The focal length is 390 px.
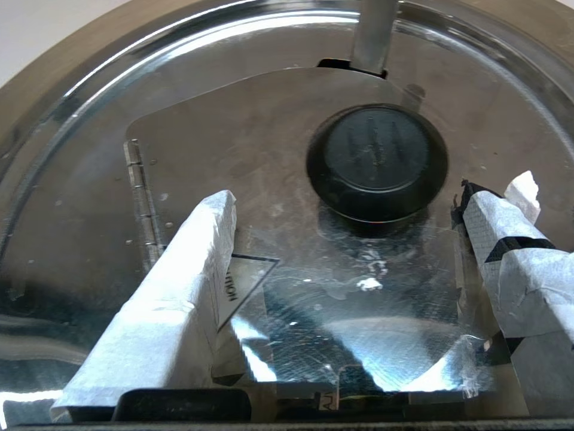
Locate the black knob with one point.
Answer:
[376, 158]

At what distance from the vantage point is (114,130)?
150mm

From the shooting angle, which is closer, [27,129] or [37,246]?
[37,246]

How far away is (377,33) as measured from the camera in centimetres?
15.8

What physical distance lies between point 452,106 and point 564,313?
4.43 inches

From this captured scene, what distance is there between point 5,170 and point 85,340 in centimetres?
9.9

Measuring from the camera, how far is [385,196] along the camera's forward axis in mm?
113

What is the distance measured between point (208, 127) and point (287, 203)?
0.130 feet

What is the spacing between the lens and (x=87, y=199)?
11.9cm

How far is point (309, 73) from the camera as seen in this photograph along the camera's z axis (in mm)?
156

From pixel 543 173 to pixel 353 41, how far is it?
0.322ft

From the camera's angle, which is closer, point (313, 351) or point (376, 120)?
point (313, 351)

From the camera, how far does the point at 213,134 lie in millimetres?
123

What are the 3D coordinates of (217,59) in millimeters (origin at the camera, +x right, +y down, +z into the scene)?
(-32, -72, 180)

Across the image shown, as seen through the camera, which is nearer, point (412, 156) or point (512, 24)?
point (412, 156)

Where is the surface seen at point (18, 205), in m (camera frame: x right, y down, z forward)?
(-0.090, -0.004, 0.136)

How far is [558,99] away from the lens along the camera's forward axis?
139mm

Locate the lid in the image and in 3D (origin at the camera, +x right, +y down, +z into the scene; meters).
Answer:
(70,251), at (-0.060, 0.010, 0.112)

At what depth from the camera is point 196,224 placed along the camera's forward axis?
87mm
